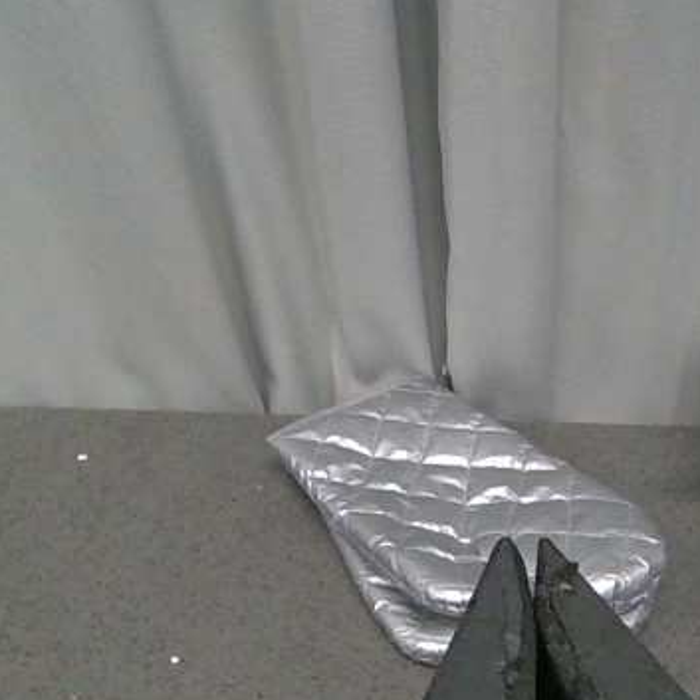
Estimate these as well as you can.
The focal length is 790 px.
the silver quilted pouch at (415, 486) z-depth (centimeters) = 53.9
